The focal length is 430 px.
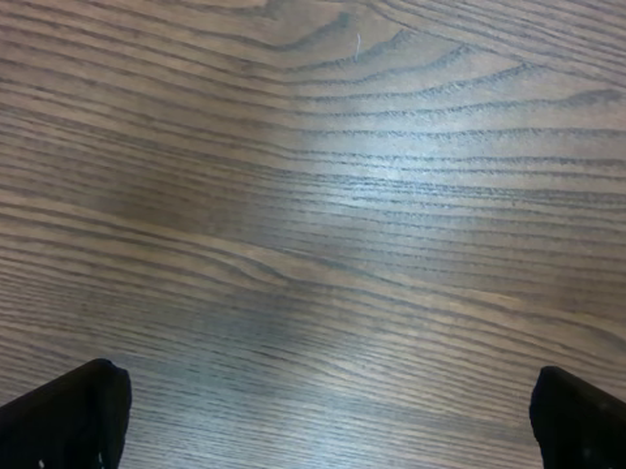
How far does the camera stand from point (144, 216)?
21.5cm

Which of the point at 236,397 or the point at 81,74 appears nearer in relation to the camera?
the point at 81,74

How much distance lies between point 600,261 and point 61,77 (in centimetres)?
29.3

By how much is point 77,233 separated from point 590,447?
222 millimetres

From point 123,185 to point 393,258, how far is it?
5.57 inches

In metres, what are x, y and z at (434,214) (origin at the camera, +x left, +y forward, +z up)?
(-0.064, 0.220, 0.011)

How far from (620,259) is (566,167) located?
0.062 meters

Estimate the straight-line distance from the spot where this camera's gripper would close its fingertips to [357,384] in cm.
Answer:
14.7

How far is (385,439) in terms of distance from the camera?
23.7cm

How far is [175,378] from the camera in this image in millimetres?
227

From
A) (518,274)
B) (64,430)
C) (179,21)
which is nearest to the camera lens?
(64,430)

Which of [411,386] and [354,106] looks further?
[411,386]

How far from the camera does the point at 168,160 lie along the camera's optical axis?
21.1cm

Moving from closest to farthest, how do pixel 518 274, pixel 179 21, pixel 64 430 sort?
1. pixel 64 430
2. pixel 179 21
3. pixel 518 274

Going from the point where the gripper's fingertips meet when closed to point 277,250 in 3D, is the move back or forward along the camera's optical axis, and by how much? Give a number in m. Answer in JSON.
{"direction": "forward", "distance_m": 0.124}

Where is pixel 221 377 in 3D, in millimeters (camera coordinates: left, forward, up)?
(49, 228, -76)

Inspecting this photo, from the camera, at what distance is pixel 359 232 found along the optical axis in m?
0.220

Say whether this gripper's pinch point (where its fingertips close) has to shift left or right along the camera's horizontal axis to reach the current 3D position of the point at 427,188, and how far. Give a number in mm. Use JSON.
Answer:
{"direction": "right", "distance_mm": 57}

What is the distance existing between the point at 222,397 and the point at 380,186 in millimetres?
141

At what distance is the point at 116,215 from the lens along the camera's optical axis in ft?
0.702

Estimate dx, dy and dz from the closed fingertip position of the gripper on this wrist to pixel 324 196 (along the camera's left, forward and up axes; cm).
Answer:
(-0.4, 12.2, 5.4)

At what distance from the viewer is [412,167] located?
0.216 meters

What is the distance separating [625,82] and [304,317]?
20.8 cm

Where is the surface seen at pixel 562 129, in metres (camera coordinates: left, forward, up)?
(-0.131, 0.217, 0.055)

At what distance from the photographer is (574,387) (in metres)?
0.080

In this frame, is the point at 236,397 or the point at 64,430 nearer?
the point at 64,430

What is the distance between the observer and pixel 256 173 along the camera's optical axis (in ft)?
0.702
